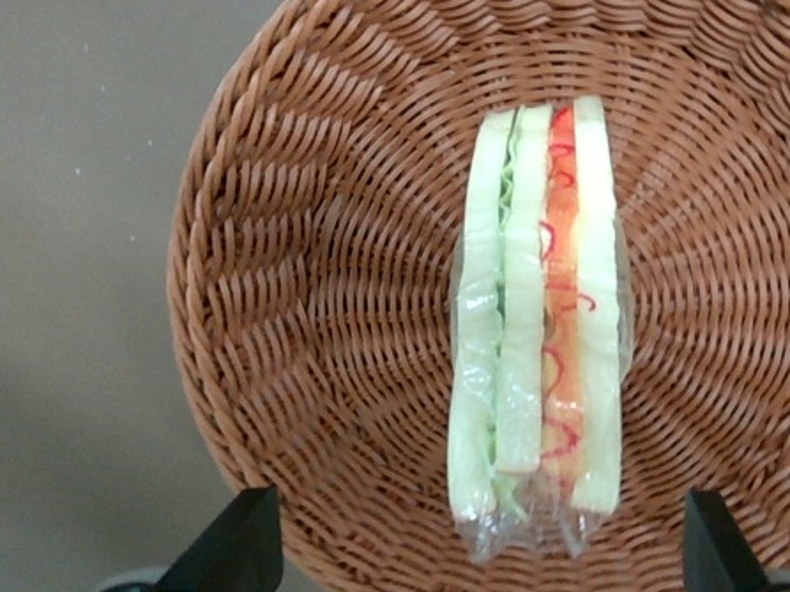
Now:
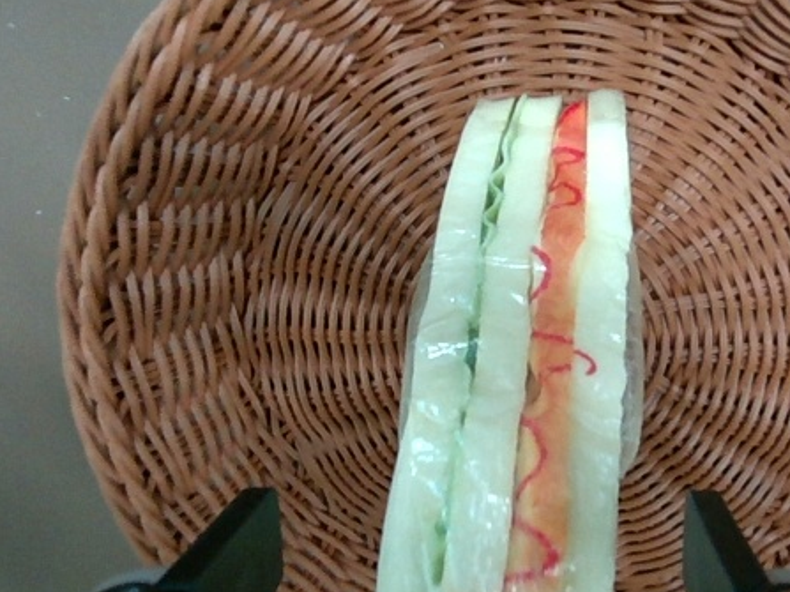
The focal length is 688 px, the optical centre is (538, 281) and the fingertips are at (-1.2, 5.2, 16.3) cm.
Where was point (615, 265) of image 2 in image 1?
[604, 229]
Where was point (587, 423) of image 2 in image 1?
[592, 344]
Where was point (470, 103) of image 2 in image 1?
[480, 116]
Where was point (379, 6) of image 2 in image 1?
[401, 46]
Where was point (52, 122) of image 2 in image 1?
[140, 164]
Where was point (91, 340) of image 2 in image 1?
[197, 329]
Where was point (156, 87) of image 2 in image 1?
[237, 125]
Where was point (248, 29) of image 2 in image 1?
[303, 74]
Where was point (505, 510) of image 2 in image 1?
[537, 404]
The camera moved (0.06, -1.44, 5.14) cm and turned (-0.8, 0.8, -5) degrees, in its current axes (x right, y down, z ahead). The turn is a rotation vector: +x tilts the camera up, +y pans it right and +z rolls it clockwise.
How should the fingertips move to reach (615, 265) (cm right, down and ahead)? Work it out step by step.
In image 1: (604, 229)
Lens distortion: small
Without the rotation = (604, 229) rotated by (0.8, -0.8, 5) degrees = (599, 225)
Shift in y = 225 − 265 = -40 px
Pixels from centre = 225 − 281 = -56 px
Depth = (focal length × move down − pixels from centre × move ahead) / shift = (688 × (-1.44) − (-56) × 5.14) / (-40) = (-990.72 − (-287.84)) / (-40) = -702.88 / (-40) = 17.6 cm
Right of the camera = (x − centre x) × depth / focal length = (615 − 538) × 17.6 / 688 = 2.0 cm
Down from the camera = (y − centre y) × depth / focal length = (265 − 281) × 17.6 / 688 = -0.4 cm
Offset = (right, down, depth) − fingertips = (2.0, -0.4, 17.6) − (-1.2, 5.2, 16.3) = (3.2, -5.6, 1.3) cm
If I closed now, would that point be between the fingertips? no
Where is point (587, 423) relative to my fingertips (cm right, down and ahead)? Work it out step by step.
In image 1: (592, 344)
Lens distortion: small
Without the rotation = (592, 344) rotated by (0.8, -0.8, 5) degrees = (577, 338)
Shift in y = 338 − 423 = -85 px
Pixels from centre = 338 − 281 = 57 px
Depth = (focal length × move down − pixels from centre × move ahead) / shift = (688 × (-1.44) − 57 × 5.14) / (-85) = (-990.72 − 292.98) / (-85) = -1283.7 / (-85) = 15.1 cm
Right of the camera = (x − centre x) × depth / focal length = (587 − 538) × 15.1 / 688 = 1.1 cm
Down from the camera = (y − centre y) × depth / focal length = (423 − 281) × 15.1 / 688 = 3.1 cm
Offset = (right, down, depth) − fingertips = (1.1, 3.1, 15.1) − (-1.2, 5.2, 16.3) = (2.3, -2.1, -1.2) cm
If I closed now, would that point be between the fingertips? no
